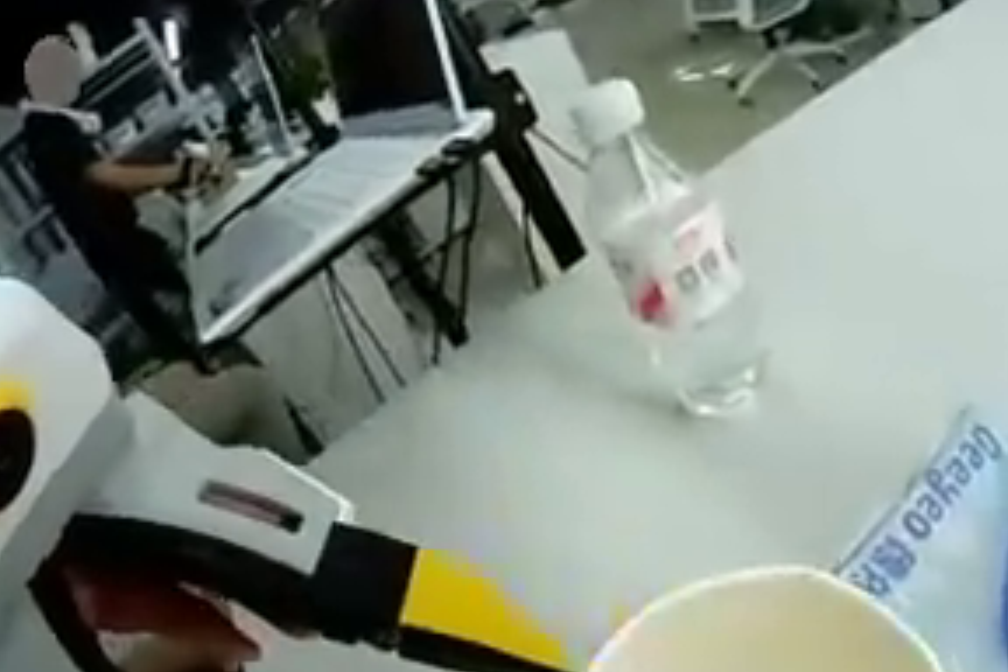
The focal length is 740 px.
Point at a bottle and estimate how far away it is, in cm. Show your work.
Position in the image: (663, 236)
Opposite edges: (614, 272), (721, 220)
Size in the image = √((721 - 614)² + (272 - 220)²) = 119 px
Physical size ≈ 5.5 cm
Depth = focal length · physical size / size in the image = 740 · 5.5 / 119 = 34.2 cm
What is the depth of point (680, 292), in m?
0.33
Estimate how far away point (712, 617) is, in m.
0.11
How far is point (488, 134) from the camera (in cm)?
51.7
